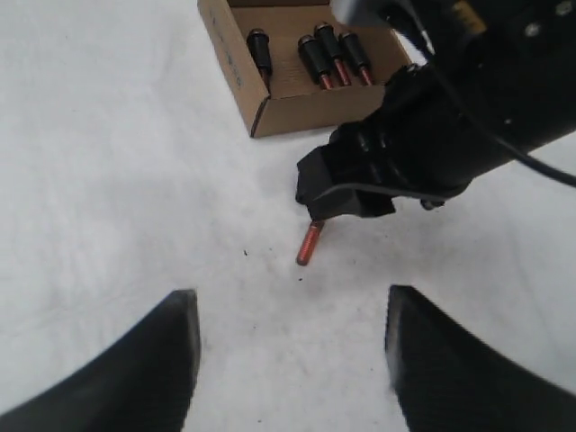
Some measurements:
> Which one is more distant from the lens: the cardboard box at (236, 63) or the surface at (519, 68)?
cardboard box at (236, 63)
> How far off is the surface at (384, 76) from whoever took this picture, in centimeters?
41.6
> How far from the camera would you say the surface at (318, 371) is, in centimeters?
29.2
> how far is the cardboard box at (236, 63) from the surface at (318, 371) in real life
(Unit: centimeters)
24.0
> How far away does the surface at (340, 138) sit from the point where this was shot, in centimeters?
24.2
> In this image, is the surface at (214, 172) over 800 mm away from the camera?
No.
